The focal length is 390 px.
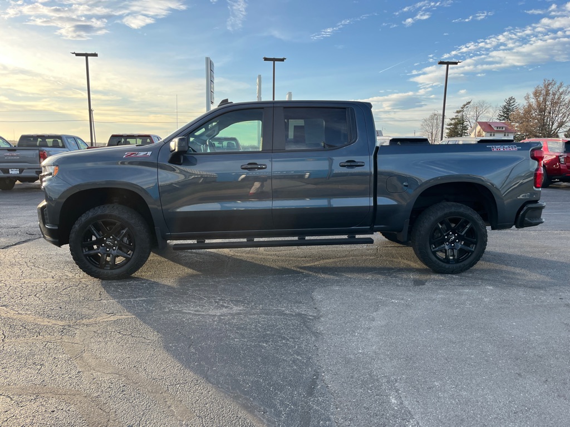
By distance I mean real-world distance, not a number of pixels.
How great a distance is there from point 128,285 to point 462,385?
342 cm

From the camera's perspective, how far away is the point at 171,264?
512 centimetres

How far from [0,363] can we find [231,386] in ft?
5.54

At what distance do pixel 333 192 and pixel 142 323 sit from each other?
2.39 meters

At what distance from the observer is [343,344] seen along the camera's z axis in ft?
9.77

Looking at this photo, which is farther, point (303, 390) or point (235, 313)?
point (235, 313)

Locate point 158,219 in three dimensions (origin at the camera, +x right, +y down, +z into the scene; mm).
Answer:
(-1419, 72, 4336)

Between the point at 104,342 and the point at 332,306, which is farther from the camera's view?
the point at 332,306

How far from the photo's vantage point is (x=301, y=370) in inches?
104

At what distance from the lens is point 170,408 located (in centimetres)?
225

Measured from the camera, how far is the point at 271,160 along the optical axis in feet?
14.2

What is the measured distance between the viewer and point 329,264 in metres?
5.05

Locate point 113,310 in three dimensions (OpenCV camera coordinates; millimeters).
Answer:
(-1604, 910, 3625)

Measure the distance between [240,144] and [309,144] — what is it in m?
0.79

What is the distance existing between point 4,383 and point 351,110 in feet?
13.4

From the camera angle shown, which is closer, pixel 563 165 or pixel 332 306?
pixel 332 306

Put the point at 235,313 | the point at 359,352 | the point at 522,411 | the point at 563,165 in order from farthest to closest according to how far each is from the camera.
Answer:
the point at 563,165 → the point at 235,313 → the point at 359,352 → the point at 522,411

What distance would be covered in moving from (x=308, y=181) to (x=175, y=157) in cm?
149

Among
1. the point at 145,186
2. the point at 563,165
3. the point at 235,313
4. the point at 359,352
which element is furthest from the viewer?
the point at 563,165

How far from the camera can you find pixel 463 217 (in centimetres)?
456

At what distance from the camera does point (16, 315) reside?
3510 mm

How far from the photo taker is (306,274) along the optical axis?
4.65 meters

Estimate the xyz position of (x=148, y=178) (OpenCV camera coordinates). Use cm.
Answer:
(-150, -38, 425)
